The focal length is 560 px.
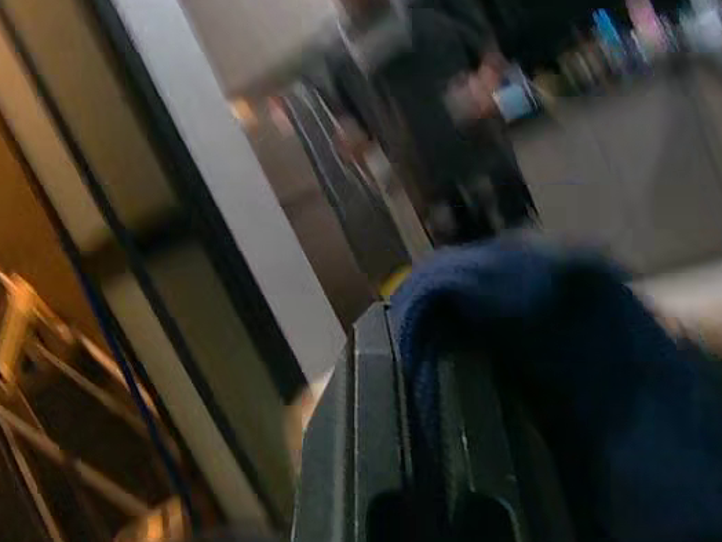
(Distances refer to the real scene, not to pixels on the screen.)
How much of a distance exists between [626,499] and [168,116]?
3.683 feet

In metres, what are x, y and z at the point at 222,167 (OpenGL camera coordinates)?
(-0.292, 0.219, -1.150)

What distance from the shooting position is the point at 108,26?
3.326 feet

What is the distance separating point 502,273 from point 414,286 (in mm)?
13

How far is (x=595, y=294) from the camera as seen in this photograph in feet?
0.28

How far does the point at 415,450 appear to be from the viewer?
71 mm

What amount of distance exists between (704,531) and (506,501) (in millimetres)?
41

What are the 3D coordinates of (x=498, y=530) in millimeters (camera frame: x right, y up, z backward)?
(16, -30, -66)

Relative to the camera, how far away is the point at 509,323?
84 millimetres

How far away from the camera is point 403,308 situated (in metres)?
0.09

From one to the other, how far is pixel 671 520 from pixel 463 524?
0.130ft

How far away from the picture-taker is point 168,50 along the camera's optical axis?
1113mm

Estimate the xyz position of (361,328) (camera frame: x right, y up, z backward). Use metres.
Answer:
(0.000, -0.009, -0.086)

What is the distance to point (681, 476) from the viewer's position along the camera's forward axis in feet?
0.28

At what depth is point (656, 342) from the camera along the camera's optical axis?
0.282 feet

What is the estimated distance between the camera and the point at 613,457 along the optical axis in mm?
87

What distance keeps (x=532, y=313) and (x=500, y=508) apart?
0.03 metres
